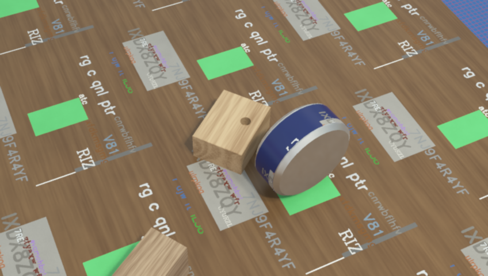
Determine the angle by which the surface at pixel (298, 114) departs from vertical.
87 degrees
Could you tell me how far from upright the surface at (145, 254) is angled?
90 degrees
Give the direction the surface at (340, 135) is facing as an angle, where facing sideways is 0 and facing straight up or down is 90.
0 degrees
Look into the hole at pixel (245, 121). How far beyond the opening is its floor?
11 millimeters
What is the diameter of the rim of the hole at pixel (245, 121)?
10 millimeters
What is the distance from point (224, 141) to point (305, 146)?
92 millimeters
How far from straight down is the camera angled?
39 degrees
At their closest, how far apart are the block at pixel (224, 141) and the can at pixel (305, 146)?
16 millimeters
